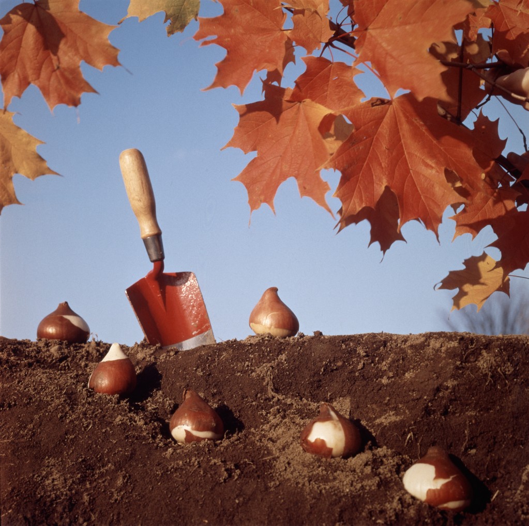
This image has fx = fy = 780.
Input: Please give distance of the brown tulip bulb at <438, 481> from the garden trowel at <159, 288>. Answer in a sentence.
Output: The 3D distance between the brown tulip bulb at <438, 481> and the garden trowel at <159, 288> comes to 0.462 m.
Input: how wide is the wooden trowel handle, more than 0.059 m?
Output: nope
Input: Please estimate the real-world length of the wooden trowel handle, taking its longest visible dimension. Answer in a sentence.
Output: The estimate for the length of the wooden trowel handle is 0.106 m.
